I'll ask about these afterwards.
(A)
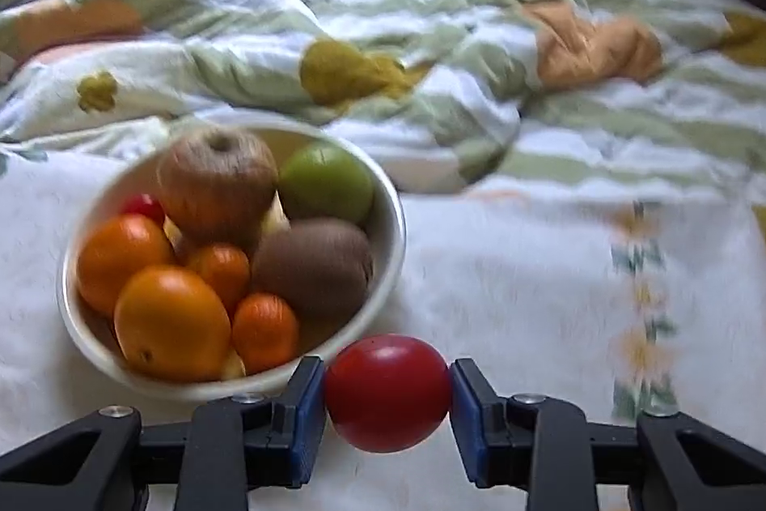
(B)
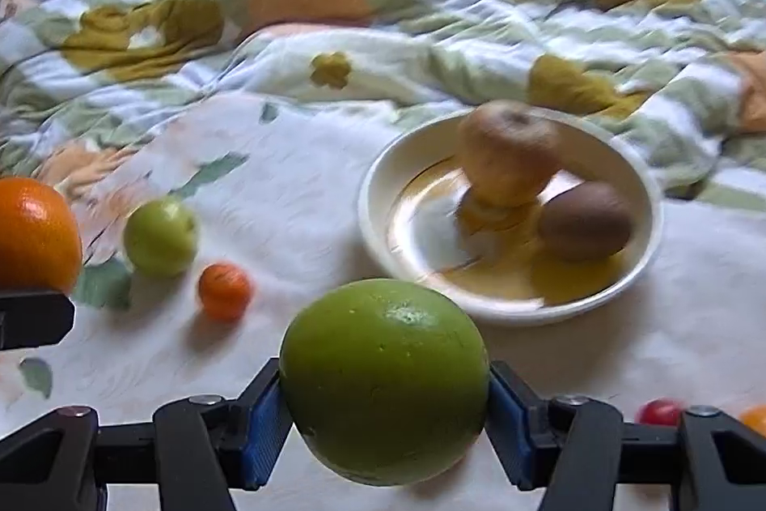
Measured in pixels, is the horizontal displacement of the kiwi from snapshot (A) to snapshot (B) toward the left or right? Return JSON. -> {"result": "right"}
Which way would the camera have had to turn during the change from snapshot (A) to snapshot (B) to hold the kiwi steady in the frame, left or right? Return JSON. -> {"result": "right"}
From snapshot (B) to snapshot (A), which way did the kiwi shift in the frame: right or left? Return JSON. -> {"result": "left"}
